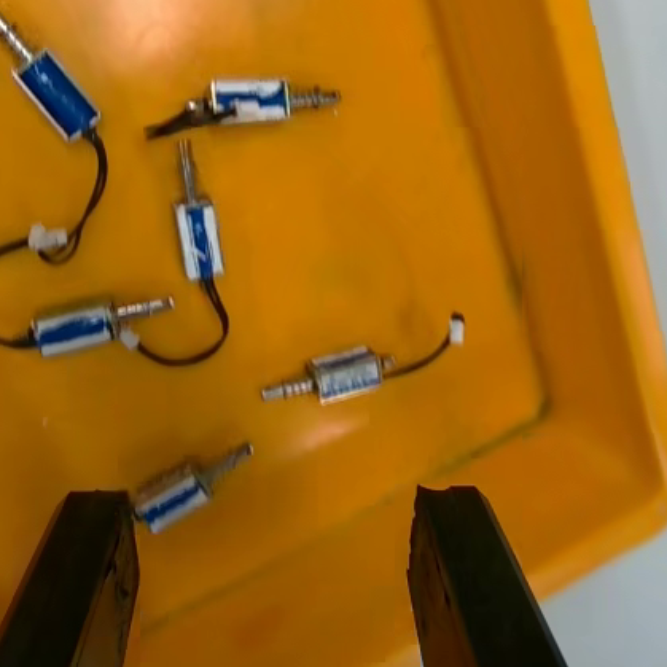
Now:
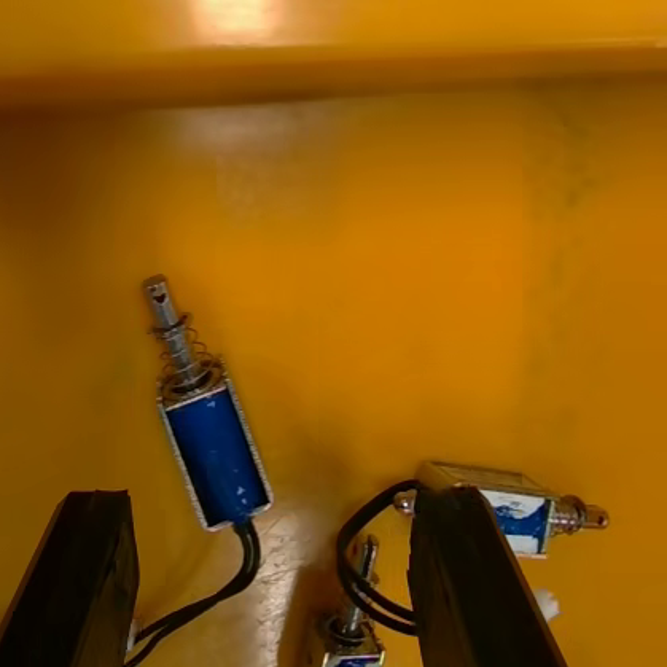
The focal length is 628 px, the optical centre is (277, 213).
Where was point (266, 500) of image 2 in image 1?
[95, 113]
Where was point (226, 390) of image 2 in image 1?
[46, 53]
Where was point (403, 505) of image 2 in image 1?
[197, 112]
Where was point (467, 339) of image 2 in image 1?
[203, 1]
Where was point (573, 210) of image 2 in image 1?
out of view
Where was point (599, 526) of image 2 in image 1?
[334, 99]
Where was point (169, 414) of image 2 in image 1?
[20, 76]
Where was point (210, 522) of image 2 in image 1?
[68, 135]
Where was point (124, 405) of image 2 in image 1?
[4, 93]
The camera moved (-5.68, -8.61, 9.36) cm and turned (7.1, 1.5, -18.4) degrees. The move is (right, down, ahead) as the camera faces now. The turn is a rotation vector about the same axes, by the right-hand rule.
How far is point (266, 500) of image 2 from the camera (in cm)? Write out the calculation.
Same point in image 1: (95, 113)
Lens distortion: small
Without the rotation = (95, 113) rotated by (-7.1, -1.5, 18.4) degrees = (109, 136)
Parallax in y = 136 - 500 = -364 px
Pixels from centre = 136 - 213 = -77 px
Depth = (focal length * move down - pixels from centre * move ahead) / parallax = (628 * (-8.61) - (-77) * 9.36) / (-364) = (-5407.08 - (-720.72)) / (-364) = -4686.36 / (-364) = 12.9 cm
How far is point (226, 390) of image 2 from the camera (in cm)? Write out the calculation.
Same point in image 1: (46, 53)
Lens distortion: small
Without the rotation = (46, 53) rotated by (-7.1, -1.5, 18.4) degrees = (84, 66)
Parallax in y = 66 - 390 = -324 px
Pixels from centre = 66 - 213 = -147 px
Depth = (focal length * move down - pixels from centre * move ahead) / parallax = (628 * (-8.61) - (-147) * 9.36) / (-324) = (-5407.08 - (-1375.92)) / (-324) = -4031.16 / (-324) = 12.4 cm
